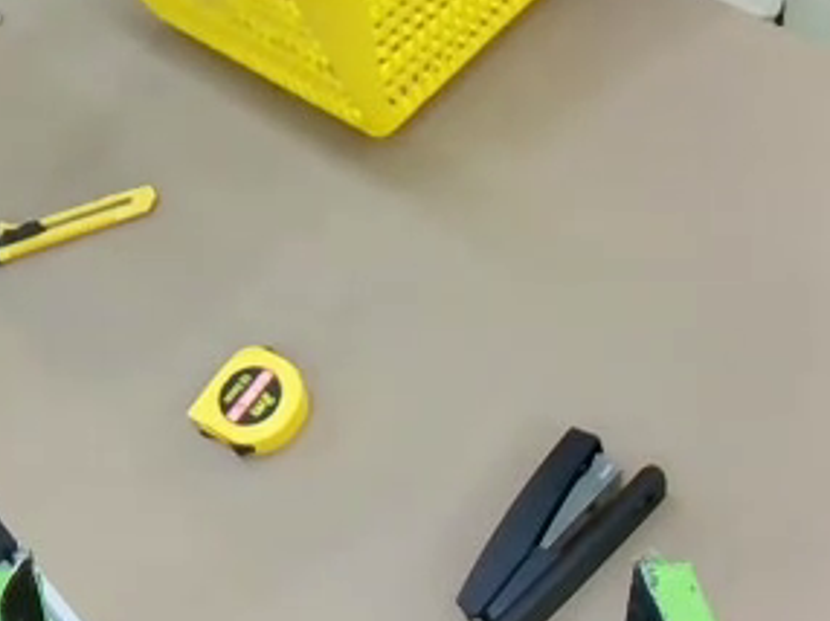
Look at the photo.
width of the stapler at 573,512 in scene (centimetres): 5.1
